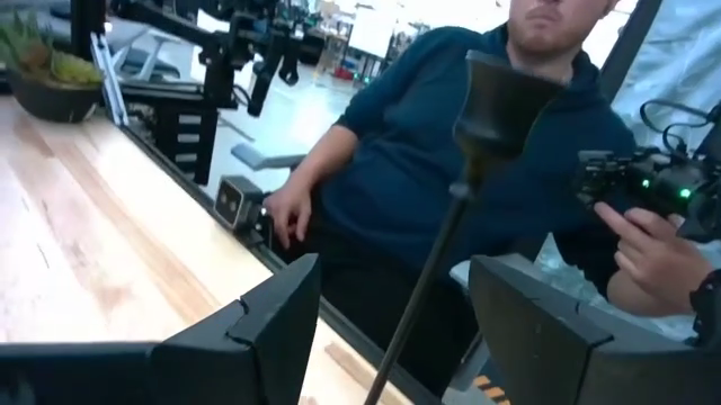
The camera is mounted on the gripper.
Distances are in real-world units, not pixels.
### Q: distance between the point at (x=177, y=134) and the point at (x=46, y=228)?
48.2 centimetres

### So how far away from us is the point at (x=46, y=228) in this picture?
37.8 centimetres

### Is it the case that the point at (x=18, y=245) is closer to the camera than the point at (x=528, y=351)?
no

